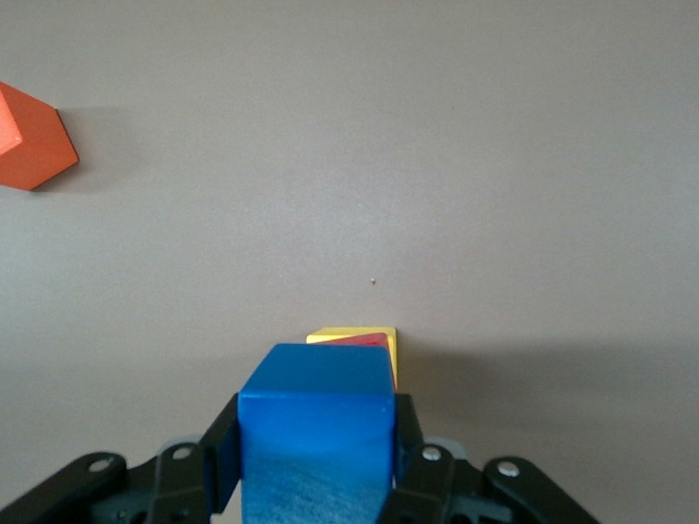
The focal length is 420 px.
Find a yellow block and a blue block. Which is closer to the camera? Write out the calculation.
Yellow block: at (329, 333), depth: about 27.5 cm
Blue block: at (317, 406), depth: about 13.3 cm
Compare the depths: 13.3 < 27.5
Closer to the camera: blue block
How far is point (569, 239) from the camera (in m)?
0.27
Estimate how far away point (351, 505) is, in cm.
13.4
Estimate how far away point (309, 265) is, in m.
0.29
